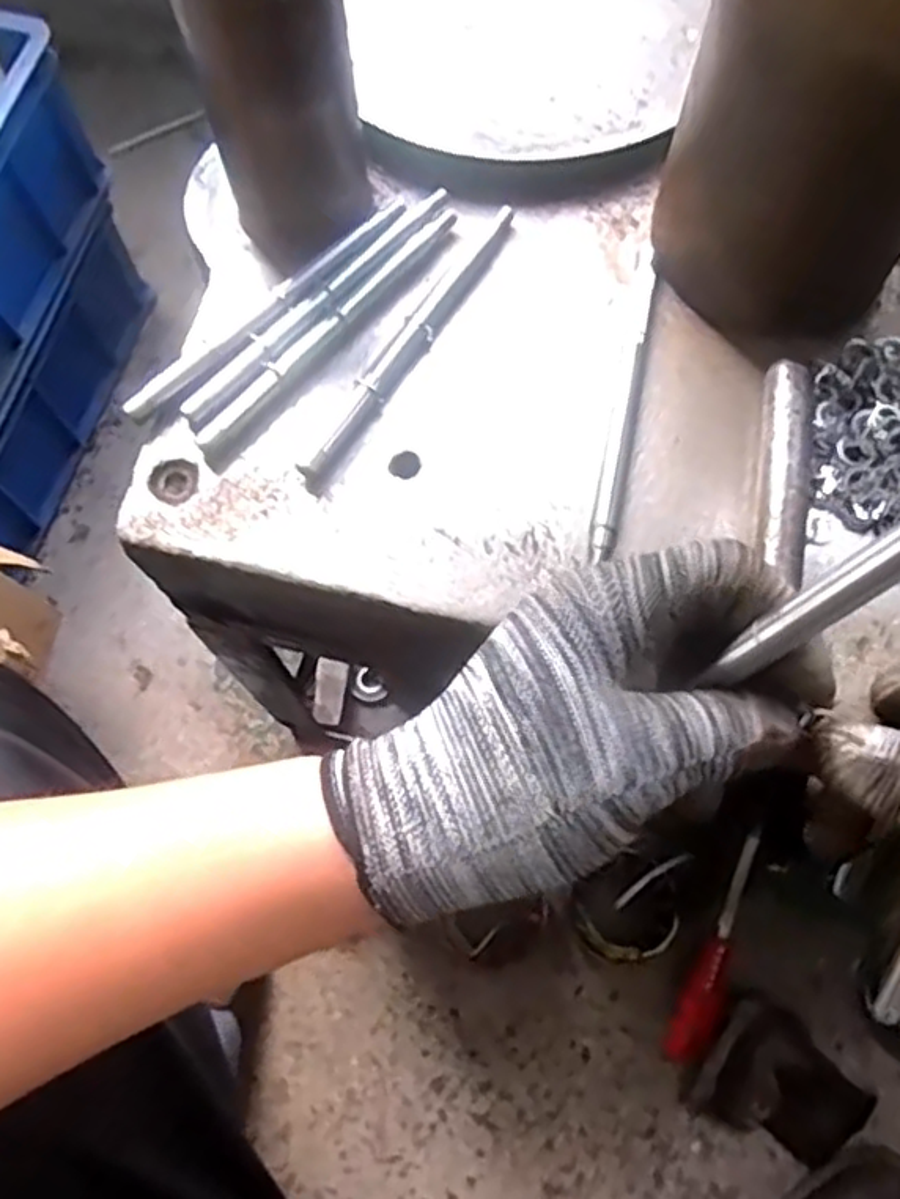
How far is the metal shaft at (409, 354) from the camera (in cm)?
41.5
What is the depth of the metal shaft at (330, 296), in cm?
42.4
